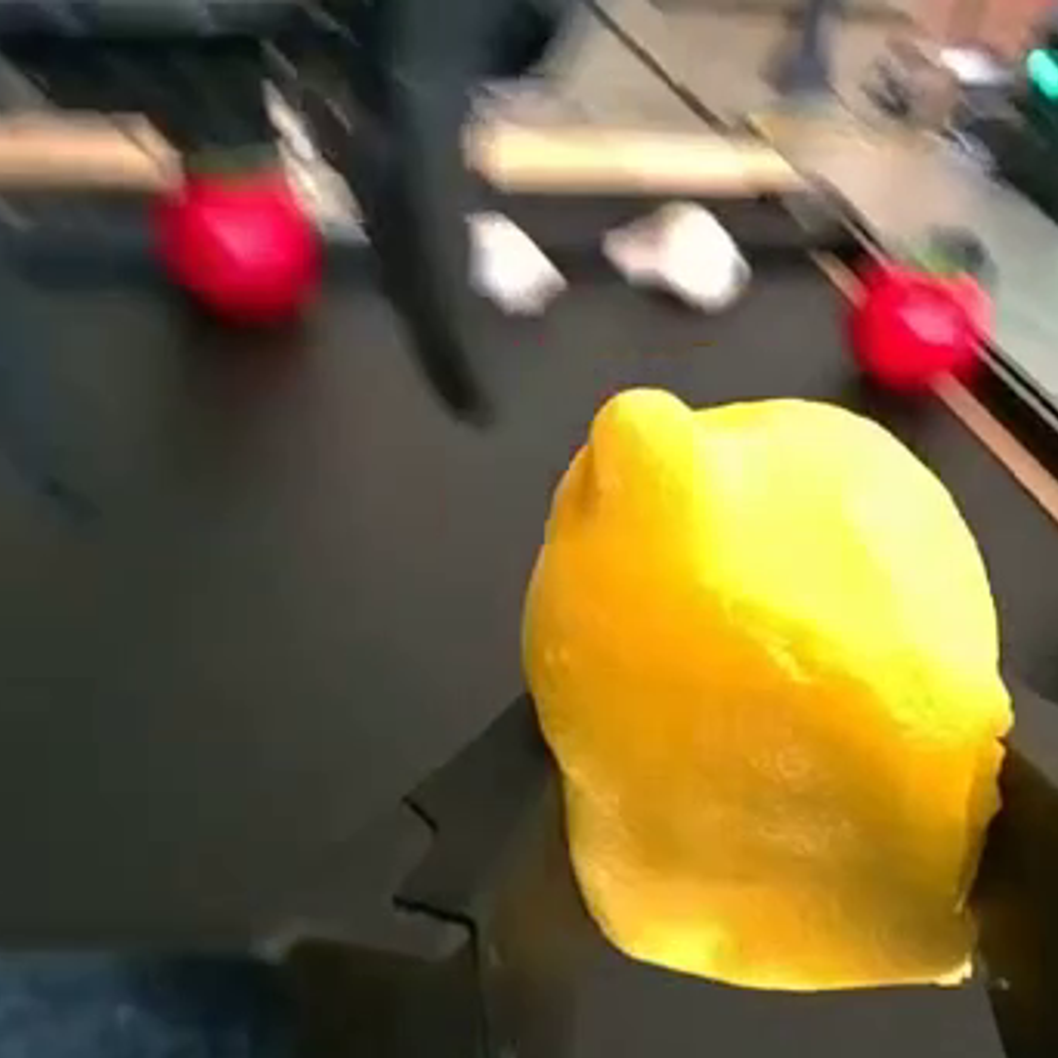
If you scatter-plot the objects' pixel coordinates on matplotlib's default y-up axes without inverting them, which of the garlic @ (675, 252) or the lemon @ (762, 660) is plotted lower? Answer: the garlic
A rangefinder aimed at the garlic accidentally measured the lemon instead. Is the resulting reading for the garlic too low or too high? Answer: too low
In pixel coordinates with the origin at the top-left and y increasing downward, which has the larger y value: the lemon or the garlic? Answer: the lemon
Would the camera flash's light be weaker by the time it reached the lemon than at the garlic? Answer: no
